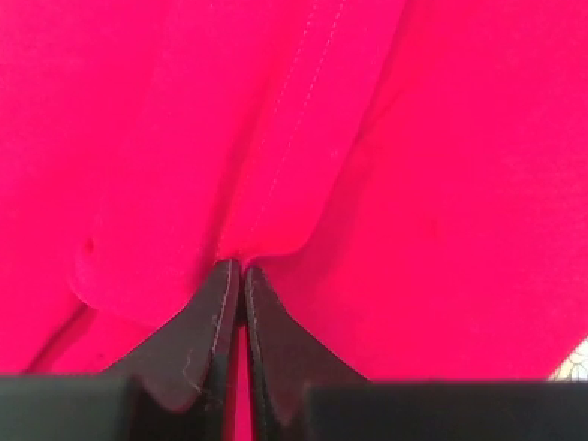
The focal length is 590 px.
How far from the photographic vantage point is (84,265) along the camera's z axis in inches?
7.22

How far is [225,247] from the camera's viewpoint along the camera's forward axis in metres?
0.174

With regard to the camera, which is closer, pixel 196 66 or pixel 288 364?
pixel 288 364

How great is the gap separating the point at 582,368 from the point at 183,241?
5.03 inches

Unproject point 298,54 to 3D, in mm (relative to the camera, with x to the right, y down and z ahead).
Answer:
(1, -49, 173)

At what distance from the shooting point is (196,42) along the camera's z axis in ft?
0.578

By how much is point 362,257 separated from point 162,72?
0.275 ft

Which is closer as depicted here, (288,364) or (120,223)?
(288,364)

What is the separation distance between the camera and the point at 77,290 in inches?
7.25

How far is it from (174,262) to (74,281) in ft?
0.115

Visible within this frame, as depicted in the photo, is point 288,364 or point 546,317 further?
point 546,317

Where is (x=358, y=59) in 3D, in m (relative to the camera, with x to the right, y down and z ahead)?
(0.019, -0.047, 0.172)

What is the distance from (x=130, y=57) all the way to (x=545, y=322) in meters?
0.148

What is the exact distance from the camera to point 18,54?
0.591 ft

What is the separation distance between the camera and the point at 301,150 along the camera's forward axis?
0.569ft

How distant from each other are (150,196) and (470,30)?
0.108 metres

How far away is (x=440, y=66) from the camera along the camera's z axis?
0.175m

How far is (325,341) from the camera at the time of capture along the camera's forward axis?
17.8 centimetres

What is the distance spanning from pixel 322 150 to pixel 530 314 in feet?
0.251

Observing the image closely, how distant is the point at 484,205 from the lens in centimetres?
17.4

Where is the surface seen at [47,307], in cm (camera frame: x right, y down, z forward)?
(-8.0, 2.8, 18.4)
